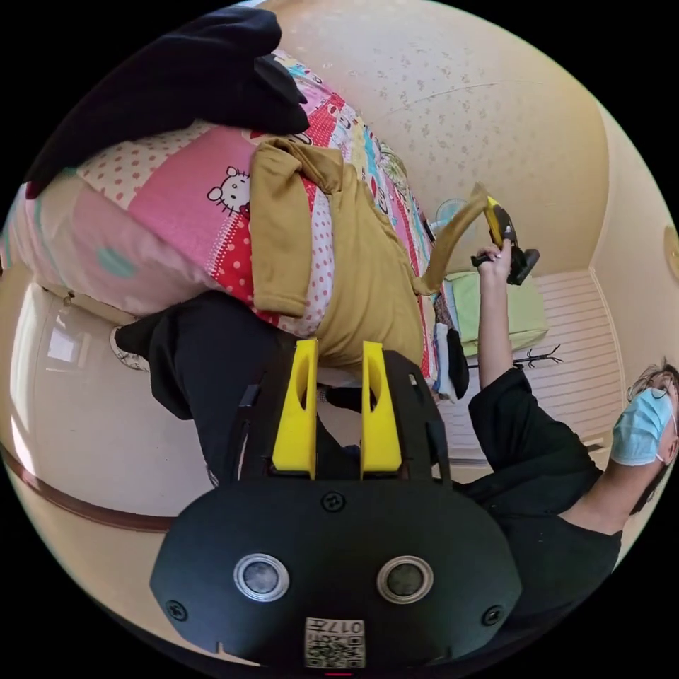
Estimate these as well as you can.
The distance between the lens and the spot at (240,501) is 43 mm.
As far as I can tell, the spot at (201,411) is 172 mm from the camera.
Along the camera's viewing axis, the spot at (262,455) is 62 mm out.
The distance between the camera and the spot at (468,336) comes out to 2097 mm.
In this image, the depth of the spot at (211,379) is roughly 181 mm.
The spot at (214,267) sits 172 mm from the camera.
